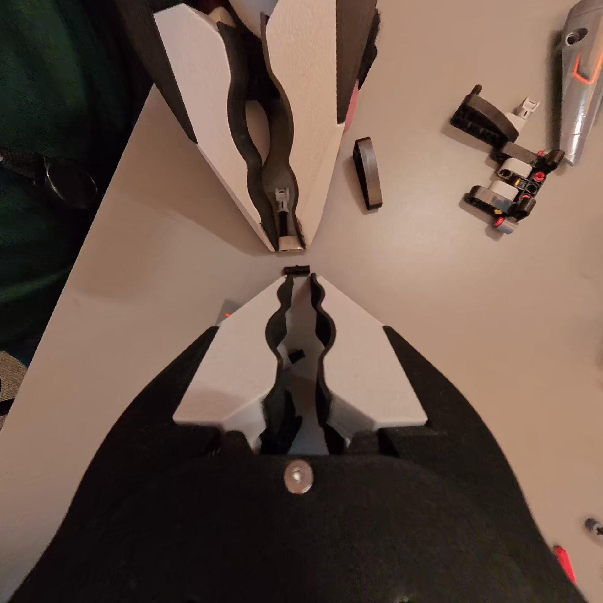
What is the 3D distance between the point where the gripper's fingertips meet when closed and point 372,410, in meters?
0.10

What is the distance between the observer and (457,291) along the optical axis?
15.2 cm

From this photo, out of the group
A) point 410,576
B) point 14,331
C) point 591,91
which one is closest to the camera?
point 410,576

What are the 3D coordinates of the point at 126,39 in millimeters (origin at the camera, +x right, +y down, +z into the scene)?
(-138, -207, 200)

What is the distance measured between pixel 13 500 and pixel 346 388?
0.22m

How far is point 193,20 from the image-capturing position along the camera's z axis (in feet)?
0.30

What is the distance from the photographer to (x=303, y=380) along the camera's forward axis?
151 millimetres

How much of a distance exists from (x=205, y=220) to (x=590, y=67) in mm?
241

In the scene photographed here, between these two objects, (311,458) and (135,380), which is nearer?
(311,458)

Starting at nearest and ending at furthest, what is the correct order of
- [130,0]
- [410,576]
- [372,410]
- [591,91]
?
[410,576]
[372,410]
[130,0]
[591,91]

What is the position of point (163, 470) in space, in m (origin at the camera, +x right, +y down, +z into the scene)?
(-0.029, 0.036, 0.053)

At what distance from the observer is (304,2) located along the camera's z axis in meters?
0.08

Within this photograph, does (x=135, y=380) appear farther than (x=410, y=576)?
Yes

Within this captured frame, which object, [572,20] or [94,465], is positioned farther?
[572,20]

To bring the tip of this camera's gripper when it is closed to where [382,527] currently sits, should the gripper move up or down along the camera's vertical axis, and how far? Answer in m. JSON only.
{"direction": "down", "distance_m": 0.053}

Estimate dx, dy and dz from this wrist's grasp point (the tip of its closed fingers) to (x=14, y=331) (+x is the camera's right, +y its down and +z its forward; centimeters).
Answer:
(-24.0, 4.0, 5.9)

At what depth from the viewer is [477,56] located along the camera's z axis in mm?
163

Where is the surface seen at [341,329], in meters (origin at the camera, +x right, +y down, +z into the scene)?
(0.015, 0.010, 0.093)

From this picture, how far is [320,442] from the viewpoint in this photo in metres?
0.15

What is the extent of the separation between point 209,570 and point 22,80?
9.03 inches

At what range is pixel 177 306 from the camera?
15.8cm

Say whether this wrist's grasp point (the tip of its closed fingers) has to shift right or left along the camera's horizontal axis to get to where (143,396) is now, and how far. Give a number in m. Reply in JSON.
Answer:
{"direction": "left", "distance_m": 0.043}

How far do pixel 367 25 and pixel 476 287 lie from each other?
13.6cm

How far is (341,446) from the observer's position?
0.481 feet

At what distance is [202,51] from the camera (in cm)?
9.5

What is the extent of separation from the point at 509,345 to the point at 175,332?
20.0cm

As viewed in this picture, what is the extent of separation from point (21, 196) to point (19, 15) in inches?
3.58
